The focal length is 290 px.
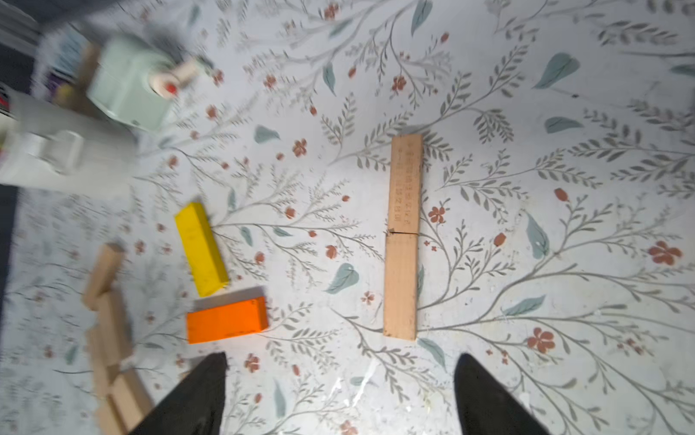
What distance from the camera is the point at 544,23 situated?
0.22 meters

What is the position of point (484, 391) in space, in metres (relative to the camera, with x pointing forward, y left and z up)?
(0.080, -0.036, -0.043)

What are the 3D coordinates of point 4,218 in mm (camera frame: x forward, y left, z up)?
(454, 550, -1)

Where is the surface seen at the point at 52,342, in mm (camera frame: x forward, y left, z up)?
(399, 408, -161)

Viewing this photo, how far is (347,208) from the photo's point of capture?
267 millimetres

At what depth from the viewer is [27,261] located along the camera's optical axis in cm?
43.8

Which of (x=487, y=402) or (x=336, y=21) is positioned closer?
(x=487, y=402)

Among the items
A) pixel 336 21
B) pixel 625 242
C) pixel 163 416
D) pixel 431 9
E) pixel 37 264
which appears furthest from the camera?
pixel 37 264

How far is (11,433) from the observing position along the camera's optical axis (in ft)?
1.34

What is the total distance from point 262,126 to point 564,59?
0.890 ft

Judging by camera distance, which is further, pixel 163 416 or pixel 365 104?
pixel 365 104

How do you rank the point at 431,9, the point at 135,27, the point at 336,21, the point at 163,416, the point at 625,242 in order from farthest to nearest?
the point at 135,27 → the point at 336,21 → the point at 431,9 → the point at 625,242 → the point at 163,416

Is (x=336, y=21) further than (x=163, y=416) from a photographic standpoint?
Yes

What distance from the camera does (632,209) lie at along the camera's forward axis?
0.649 ft

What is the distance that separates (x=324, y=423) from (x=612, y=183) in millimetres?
282

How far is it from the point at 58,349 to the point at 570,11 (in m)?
0.67

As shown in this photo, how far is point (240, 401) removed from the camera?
289mm

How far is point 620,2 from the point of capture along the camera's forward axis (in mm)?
207

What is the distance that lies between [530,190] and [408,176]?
0.09m

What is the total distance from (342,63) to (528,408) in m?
0.30

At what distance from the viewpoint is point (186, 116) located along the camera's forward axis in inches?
13.67

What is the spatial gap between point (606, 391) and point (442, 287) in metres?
0.11

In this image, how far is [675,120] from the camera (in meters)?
0.19
